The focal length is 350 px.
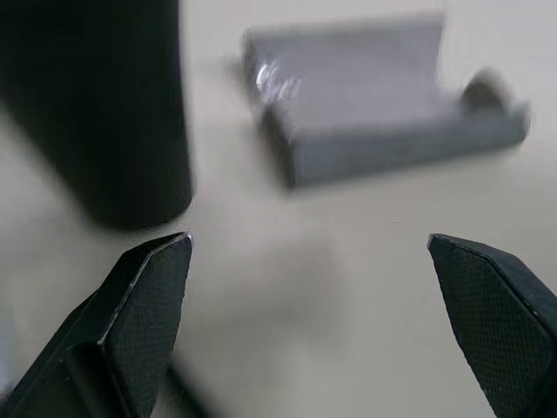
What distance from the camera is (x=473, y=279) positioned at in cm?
7.9

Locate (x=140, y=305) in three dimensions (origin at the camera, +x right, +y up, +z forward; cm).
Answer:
(-2.8, -1.9, 6.7)

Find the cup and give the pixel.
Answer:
(95, 113)

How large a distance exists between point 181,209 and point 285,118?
0.236 feet

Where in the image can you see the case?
(384,113)

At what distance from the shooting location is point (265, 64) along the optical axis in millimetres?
242

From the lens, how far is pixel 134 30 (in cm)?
9.6

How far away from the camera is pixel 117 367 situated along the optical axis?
5.9cm

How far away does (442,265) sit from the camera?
9.5cm

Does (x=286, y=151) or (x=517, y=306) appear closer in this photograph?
(x=517, y=306)

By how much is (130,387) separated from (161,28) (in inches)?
3.87

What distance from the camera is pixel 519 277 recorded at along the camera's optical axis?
69mm

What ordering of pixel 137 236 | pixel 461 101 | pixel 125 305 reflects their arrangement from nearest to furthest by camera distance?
1. pixel 125 305
2. pixel 137 236
3. pixel 461 101

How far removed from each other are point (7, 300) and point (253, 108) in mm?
166

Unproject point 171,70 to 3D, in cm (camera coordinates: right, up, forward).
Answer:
(-3.8, 4.9, 11.8)

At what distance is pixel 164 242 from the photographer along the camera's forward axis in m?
0.087

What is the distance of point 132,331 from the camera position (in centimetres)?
6.4
